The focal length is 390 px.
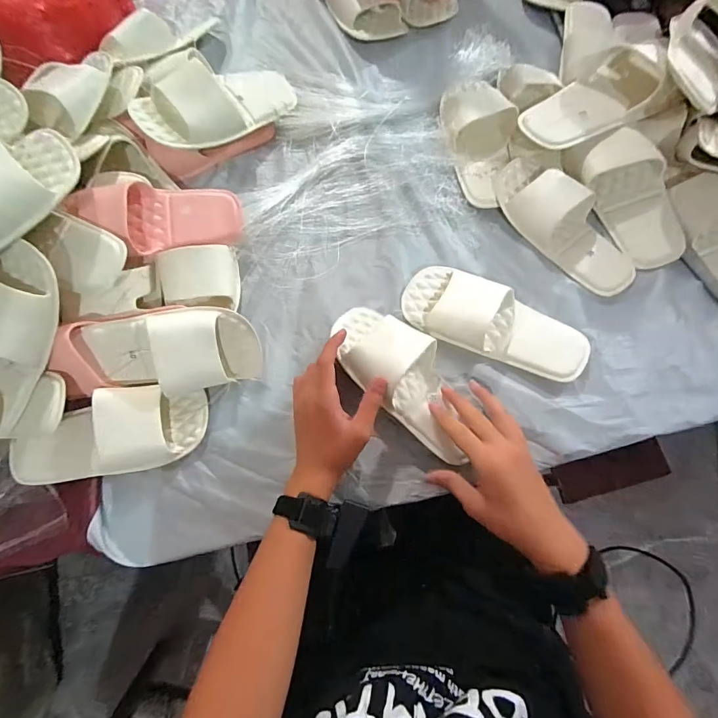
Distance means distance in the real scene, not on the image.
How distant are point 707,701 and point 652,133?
50.39 inches

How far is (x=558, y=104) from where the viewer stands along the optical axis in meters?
0.551

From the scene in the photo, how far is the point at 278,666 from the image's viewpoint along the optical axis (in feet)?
1.143

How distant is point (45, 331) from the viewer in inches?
17.08

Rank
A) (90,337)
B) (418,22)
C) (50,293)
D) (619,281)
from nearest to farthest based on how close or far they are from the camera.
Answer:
(50,293) < (90,337) < (619,281) < (418,22)

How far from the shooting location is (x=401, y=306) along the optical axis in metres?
0.515

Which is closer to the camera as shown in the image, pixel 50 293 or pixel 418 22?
pixel 50 293

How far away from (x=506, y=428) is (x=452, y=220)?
0.310m

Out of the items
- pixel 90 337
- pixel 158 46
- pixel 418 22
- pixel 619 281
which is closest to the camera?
pixel 90 337

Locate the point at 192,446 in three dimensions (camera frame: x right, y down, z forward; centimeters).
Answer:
(-20.4, 10.8, 47.8)

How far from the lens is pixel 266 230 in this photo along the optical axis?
55.9 centimetres

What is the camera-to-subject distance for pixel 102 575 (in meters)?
1.009

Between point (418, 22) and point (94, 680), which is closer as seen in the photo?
point (418, 22)

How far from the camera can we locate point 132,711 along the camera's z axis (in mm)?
732

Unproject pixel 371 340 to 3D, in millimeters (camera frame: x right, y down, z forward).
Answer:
(16, -23, 474)

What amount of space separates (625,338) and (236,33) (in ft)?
2.656

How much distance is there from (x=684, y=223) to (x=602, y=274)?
0.137m

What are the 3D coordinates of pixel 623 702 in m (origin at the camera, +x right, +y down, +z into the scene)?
(0.218, 0.284, 0.322)

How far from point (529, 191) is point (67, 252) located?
59.1cm

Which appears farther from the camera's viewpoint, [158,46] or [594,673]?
[158,46]

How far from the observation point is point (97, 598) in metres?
0.995

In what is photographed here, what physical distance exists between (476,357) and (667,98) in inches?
17.61

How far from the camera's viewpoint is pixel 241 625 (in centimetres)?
35.1
